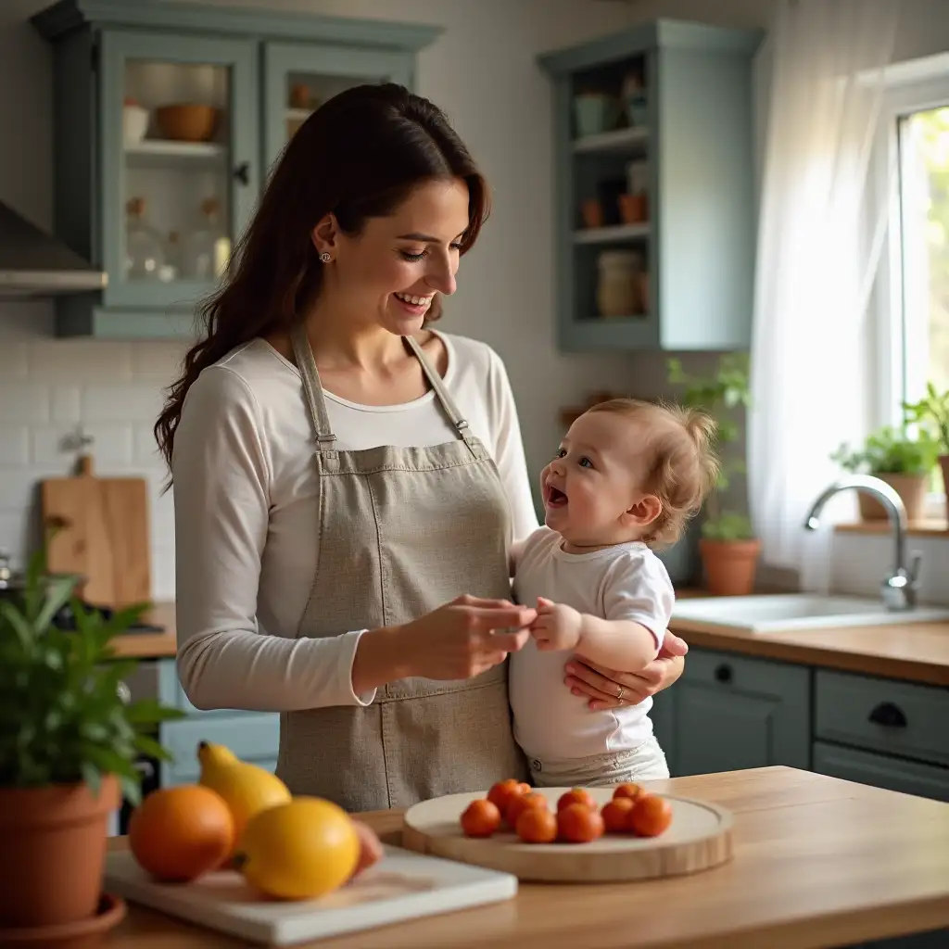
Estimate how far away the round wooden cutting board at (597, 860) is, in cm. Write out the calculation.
Endpoints: (401, 836), (733, 840)
Actual size ≈ 32.4 cm
Size in the image = √((733 - 401)² + (840 - 836)²) = 332 px
Focal length ≈ 1620 px
Depth = focal length × actual size / size in the image = 1620 × 32.4 / 332 = 158.1 cm
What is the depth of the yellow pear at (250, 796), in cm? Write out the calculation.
Endpoints: (201, 741), (256, 815)
Actual size ≈ 8.9 cm
Size in the image = √((256 - 201)² + (815 - 741)²) = 92 px
Depth = focal length × actual size / size in the image = 1620 × 8.9 / 92 = 156.7 cm
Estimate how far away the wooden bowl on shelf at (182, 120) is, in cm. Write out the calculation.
Endpoints: (154, 120), (217, 120)
Actual size ≈ 16.5 cm
Size in the image = 217 - 154 = 63 px
Depth = focal length × actual size / size in the image = 1620 × 16.5 / 63 = 424.3 cm
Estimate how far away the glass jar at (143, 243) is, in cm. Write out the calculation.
Endpoints: (142, 197), (142, 279)
Actual size ≈ 21.0 cm
Size in the image = 279 - 197 = 82 px
Depth = focal length × actual size / size in the image = 1620 × 21.0 / 82 = 414.9 cm
